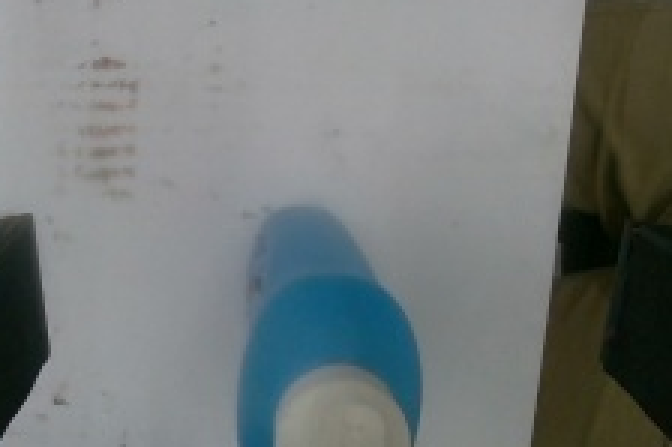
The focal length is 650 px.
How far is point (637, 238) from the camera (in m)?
0.089
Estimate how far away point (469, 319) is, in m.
0.345
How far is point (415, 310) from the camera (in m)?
0.344
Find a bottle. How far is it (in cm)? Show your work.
Position in the image: (328, 361)
Opposite edges: (244, 360), (420, 377)
Span in the image = sqrt((420 - 244)^2 + (377 - 360)^2) = 177 px
True span: about 4.9 cm
Distance = focal length * true span / span in the image = 650 * 4.9 / 177 = 18.0 cm
